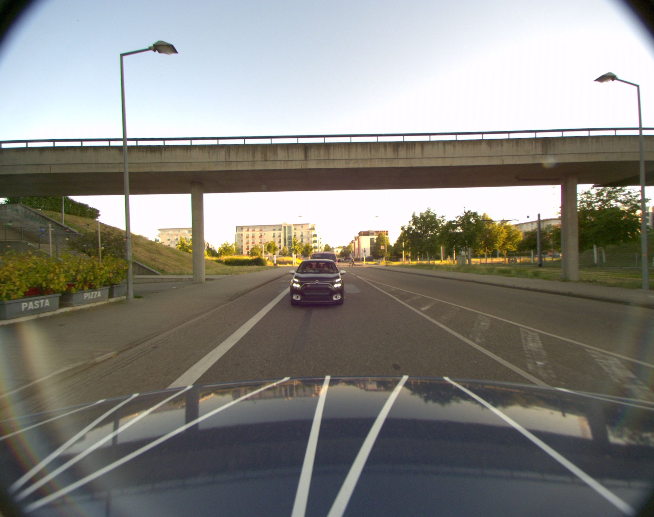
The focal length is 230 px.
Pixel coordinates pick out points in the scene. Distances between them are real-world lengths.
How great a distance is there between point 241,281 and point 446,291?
461 inches

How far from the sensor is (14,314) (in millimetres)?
5068

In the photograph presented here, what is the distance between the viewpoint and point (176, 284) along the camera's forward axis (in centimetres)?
1327

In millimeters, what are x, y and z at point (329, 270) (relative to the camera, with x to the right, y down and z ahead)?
(37, 353, 8817)

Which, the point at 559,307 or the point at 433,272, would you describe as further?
the point at 433,272

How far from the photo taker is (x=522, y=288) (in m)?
11.3

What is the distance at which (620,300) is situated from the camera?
8.17 meters

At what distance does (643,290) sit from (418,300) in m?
9.24

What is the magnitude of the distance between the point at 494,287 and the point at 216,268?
1034 inches

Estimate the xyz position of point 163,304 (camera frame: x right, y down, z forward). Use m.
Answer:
(-5.68, 1.49, 7.93)

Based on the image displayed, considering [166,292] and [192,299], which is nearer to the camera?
[192,299]

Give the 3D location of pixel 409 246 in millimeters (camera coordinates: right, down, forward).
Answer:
(11659, -2100, 33073)

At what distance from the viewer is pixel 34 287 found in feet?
17.6

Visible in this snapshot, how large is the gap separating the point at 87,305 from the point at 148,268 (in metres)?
13.0

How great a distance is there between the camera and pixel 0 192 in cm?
1302

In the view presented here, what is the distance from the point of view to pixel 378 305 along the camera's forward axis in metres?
7.78

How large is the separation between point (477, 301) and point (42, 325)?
41.6 ft

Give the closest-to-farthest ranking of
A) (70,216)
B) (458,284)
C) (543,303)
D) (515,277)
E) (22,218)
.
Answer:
(543,303) → (458,284) → (515,277) → (22,218) → (70,216)

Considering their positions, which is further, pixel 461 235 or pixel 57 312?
pixel 461 235

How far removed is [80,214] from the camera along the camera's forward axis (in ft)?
70.5

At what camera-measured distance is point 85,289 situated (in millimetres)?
6798

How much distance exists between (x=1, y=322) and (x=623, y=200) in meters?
38.6

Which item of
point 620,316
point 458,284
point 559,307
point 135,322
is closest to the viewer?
point 135,322
